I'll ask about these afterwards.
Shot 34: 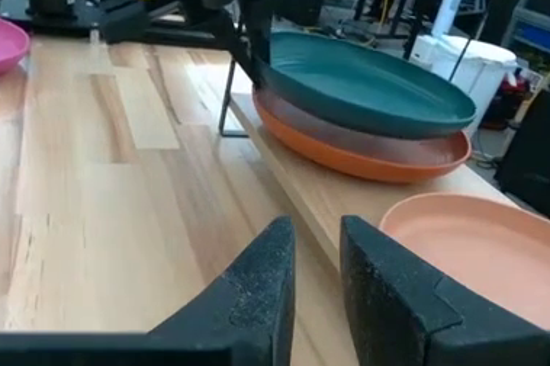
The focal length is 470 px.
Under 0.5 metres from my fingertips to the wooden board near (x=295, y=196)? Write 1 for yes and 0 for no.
1
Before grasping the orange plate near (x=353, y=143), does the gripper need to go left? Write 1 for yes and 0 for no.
0
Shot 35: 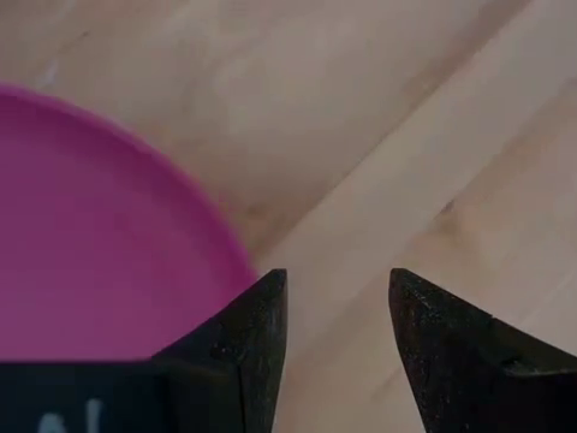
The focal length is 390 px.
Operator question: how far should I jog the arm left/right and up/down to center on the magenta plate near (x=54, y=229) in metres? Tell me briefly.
I'd say 0.103 metres to the left and 0.004 metres up.
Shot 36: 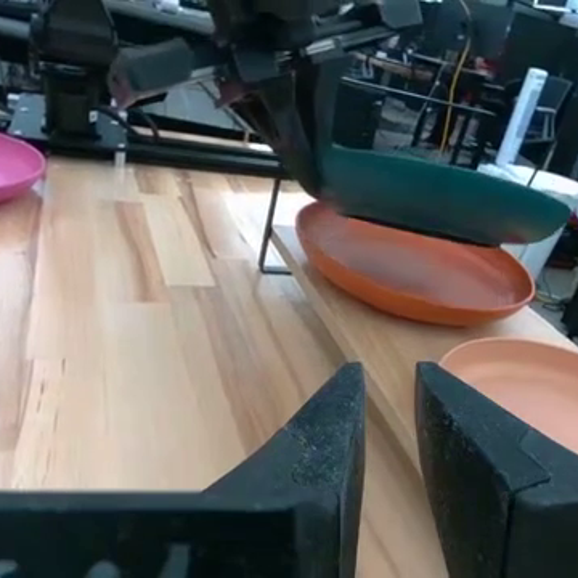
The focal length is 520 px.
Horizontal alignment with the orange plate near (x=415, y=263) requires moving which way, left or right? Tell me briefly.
Confirmed: right.
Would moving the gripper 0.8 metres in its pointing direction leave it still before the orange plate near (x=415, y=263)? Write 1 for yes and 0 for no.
0
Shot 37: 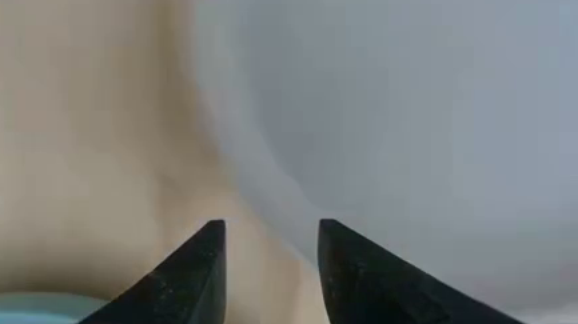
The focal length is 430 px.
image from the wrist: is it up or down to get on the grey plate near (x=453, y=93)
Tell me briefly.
Camera frame says up.
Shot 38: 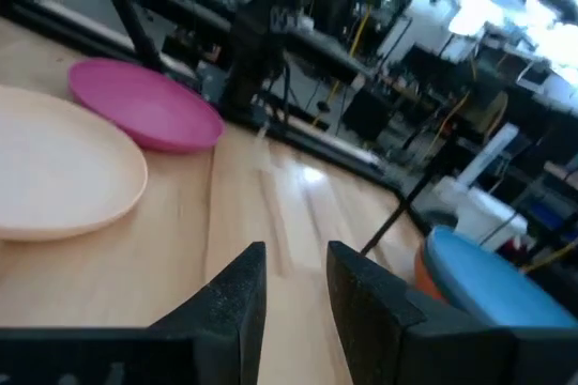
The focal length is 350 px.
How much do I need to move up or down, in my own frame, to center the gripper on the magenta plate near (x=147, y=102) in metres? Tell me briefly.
Approximately 0.009 metres up.
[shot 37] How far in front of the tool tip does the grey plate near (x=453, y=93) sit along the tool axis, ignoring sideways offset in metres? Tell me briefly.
0.023 metres.
